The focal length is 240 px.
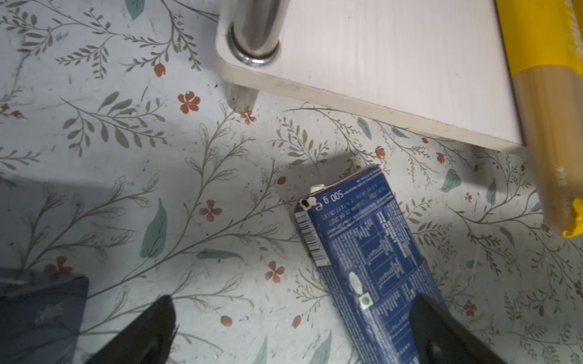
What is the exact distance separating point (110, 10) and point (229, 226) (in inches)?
6.93

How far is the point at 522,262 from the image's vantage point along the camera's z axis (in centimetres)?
26.5

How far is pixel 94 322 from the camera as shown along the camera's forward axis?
0.142 meters

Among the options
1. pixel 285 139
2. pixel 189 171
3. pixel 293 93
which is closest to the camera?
pixel 293 93

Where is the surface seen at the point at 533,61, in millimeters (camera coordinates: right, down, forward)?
(204, -96, 197)

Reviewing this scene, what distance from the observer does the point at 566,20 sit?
20.9 centimetres

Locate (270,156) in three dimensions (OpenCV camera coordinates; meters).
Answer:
(-0.017, -0.020, 0.195)

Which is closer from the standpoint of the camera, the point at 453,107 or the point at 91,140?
the point at 91,140

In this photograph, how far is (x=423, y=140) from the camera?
253mm

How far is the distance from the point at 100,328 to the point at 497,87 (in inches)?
13.00

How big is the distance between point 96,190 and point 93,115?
1.89 inches

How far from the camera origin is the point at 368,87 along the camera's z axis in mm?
157

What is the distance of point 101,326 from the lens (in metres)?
0.142

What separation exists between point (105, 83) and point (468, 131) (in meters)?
0.268

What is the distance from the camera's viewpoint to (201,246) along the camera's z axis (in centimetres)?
16.6

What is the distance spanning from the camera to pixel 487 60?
0.204 m

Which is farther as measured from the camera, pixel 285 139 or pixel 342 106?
pixel 285 139

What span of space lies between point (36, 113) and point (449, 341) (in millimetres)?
237

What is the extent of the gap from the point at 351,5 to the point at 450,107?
102 millimetres

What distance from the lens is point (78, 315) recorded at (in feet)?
0.452

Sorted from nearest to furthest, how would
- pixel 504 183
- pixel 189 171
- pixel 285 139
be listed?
pixel 189 171, pixel 285 139, pixel 504 183

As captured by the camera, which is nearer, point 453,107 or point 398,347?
point 398,347

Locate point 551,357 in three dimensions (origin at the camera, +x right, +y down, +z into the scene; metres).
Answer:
(0.265, 0.167, 0.251)
